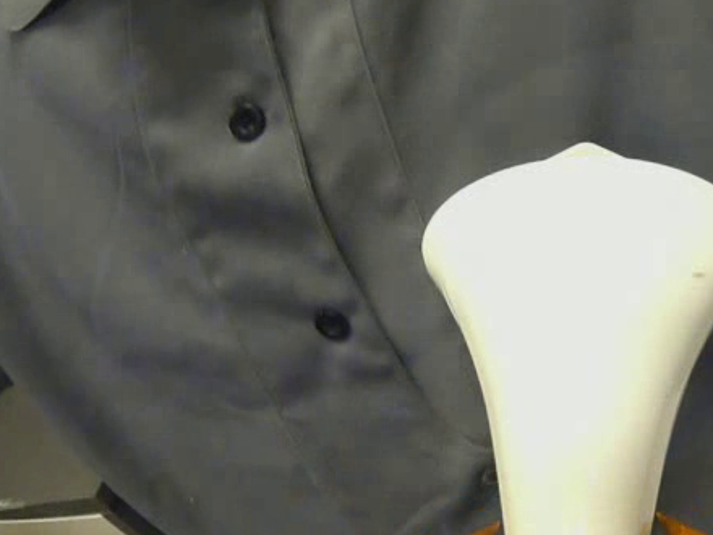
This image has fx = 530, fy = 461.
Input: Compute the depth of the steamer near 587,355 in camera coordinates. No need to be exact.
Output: 114 mm.
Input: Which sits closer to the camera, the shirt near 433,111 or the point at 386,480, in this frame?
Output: The shirt near 433,111.
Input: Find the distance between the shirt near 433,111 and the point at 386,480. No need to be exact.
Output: 191 mm.
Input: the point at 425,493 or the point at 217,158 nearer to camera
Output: The point at 217,158.
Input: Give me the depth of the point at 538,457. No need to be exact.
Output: 112 mm.
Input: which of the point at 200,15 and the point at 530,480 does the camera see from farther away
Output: The point at 200,15.
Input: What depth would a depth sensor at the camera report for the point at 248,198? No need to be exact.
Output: 208 mm.
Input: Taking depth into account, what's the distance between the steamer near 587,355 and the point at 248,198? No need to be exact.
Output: 146 mm.
